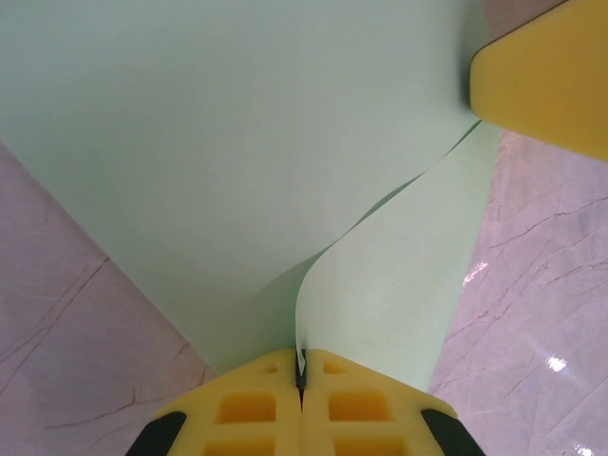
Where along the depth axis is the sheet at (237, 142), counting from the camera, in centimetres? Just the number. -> 7.4
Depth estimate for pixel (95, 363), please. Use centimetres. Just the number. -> 7.5
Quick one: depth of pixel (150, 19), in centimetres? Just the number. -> 6.3
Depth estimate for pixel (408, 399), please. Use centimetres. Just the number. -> 6.6
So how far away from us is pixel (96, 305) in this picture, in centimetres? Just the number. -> 7.3
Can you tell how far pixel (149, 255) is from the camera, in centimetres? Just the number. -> 7.4
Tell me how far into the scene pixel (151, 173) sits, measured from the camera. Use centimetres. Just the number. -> 7.0
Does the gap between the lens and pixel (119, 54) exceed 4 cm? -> Yes.
